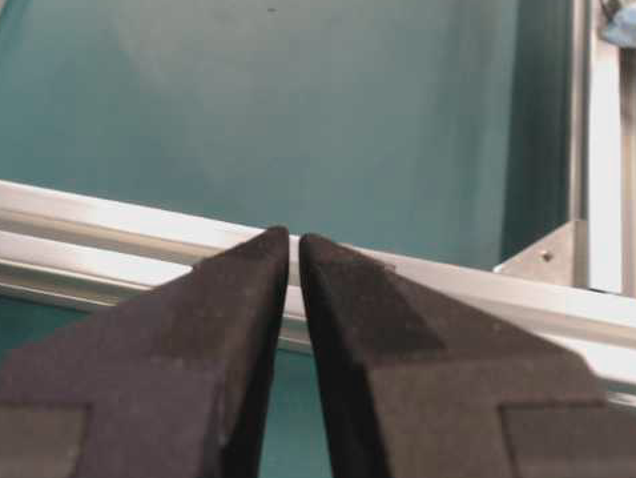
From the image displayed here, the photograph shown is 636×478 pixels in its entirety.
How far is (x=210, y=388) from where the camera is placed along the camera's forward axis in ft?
0.247

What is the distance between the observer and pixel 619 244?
29.2 cm

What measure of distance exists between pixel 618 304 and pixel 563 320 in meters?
0.019

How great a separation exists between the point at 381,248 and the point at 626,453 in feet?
0.799

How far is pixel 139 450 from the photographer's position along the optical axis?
0.069m

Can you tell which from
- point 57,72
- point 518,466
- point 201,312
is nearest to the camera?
point 518,466

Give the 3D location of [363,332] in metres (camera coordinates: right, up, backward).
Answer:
(0.005, -0.010, -0.091)

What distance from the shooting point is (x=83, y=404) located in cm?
7.3

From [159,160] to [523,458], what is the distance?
26.7cm

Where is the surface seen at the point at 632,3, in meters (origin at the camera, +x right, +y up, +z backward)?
(0.123, 0.092, -0.334)

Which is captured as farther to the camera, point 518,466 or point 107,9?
point 107,9

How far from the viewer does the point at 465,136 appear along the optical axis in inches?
13.40

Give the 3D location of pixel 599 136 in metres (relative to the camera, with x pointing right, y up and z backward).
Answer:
(0.103, 0.037, -0.313)

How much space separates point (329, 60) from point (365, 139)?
0.041 m

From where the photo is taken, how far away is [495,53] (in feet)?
1.191

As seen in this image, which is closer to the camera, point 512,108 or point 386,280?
point 386,280

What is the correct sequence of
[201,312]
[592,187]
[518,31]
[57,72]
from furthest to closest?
[518,31]
[57,72]
[592,187]
[201,312]

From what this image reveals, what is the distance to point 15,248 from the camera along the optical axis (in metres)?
0.269

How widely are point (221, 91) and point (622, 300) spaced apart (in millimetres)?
169

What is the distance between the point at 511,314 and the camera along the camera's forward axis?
0.916ft

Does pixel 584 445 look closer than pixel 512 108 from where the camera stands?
Yes

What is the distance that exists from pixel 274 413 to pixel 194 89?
13.6cm

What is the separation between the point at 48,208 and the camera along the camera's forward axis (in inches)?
10.87
